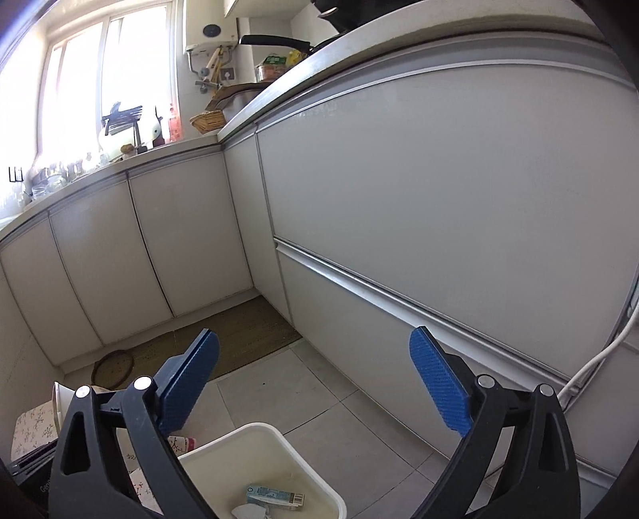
* **distance camera to the smooth white plastic bin at pixel column 279, row 439 (cm):** 30
* **measured depth of the surface at column 320, row 414 (cm):** 58
* **estimated 3D distance, the smooth white plastic bin at pixel column 279, row 439 to the surface at column 438, row 259 (cm):** 33
* **sensor-to-surface at column 315, row 147 distance (cm):** 38
* **est. distance the surface at column 495, row 147 to the surface at column 320, row 414 (cm):** 68
